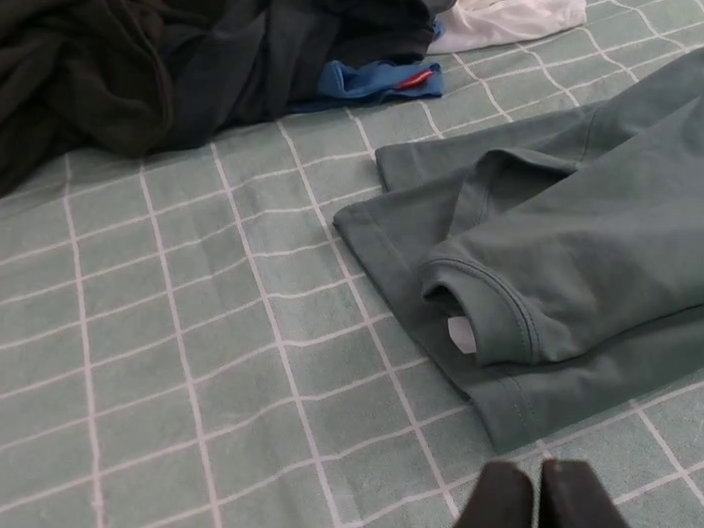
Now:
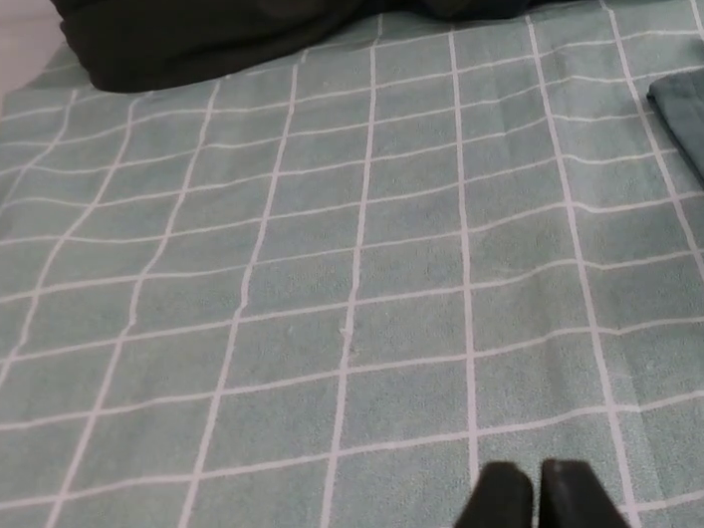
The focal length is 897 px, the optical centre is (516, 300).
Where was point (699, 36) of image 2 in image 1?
[369, 156]
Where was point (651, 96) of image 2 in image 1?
[336, 224]
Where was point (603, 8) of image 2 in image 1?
[282, 133]
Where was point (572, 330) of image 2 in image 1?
[298, 464]
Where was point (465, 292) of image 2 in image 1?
[200, 444]
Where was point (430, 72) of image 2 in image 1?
[128, 217]
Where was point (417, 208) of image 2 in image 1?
[142, 366]
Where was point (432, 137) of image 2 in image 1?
[142, 288]
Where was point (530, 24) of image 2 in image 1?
[216, 158]
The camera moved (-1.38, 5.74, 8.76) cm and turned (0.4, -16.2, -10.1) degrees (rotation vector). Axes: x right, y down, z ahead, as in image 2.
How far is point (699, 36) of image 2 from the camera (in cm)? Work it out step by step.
Same point in image 1: (369, 156)
Lens distortion: small
Without the rotation = (369, 156) rotated by (-0.4, 16.2, 10.1) degrees = (650, 162)
Shift in y = 162 - 36 = 126 px
Pixels from centre = 162 - 300 = -138 px
Depth = (focal length * move down - pixels from centre * move ahead) / shift = (897 * 5.74 - (-138) * 8.76) / 126 = (5148.78 - (-1208.88)) / 126 = 6357.66 / 126 = 50.5 cm
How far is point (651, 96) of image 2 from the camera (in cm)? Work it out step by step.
Same point in image 1: (336, 224)
Lens distortion: small
Without the rotation = (336, 224) rotated by (-0.4, 16.2, 10.1) degrees = (606, 224)
Shift in y = 224 - 96 = 128 px
Pixels from centre = 224 - 300 = -76 px
Depth = (focal length * move down - pixels from centre * move ahead) / shift = (897 * 5.74 - (-76) * 8.76) / 128 = (5148.78 - (-665.76)) / 128 = 5814.54 / 128 = 45.4 cm
